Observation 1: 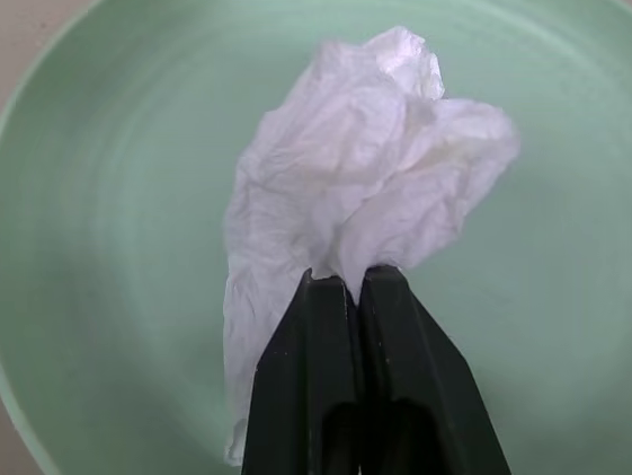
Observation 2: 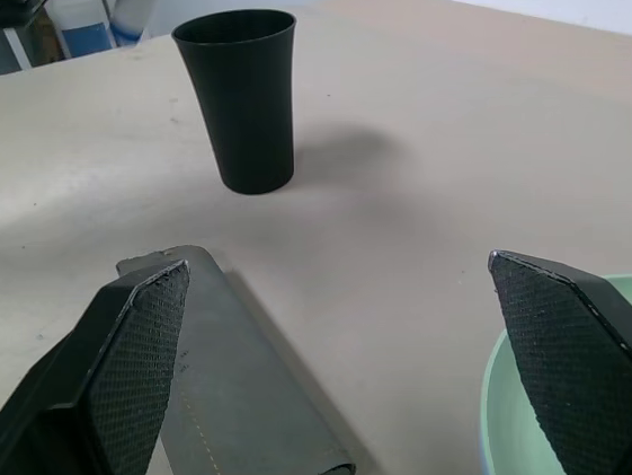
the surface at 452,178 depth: 337 mm
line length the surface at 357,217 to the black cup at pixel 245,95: 110 mm
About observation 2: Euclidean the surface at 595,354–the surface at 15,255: 338 mm
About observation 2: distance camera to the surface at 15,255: 295 mm
